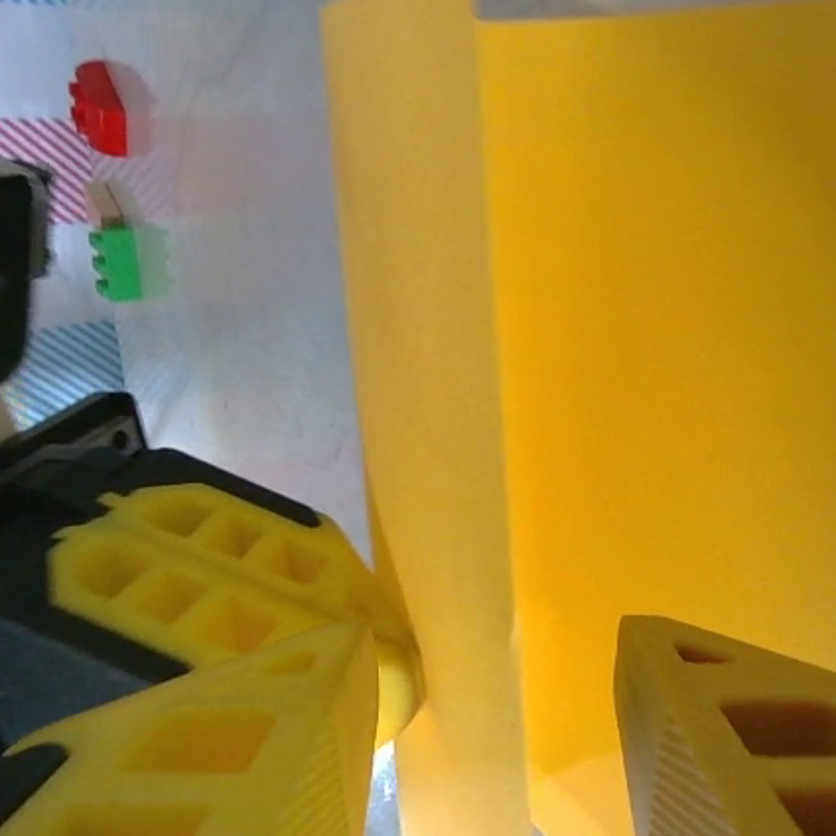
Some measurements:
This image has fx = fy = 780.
Tell me how far into the scene the yellow sheet located at [695, 243] sits, measured from the camera. Measure in cm.
12
Is the yellow sheet located at [695, 243] right of the gripper or left of it?
right
Does pointing the jaws straight at the yellow sheet located at [695, 243] require an upward or a downward shift in the gripper camera image?
up
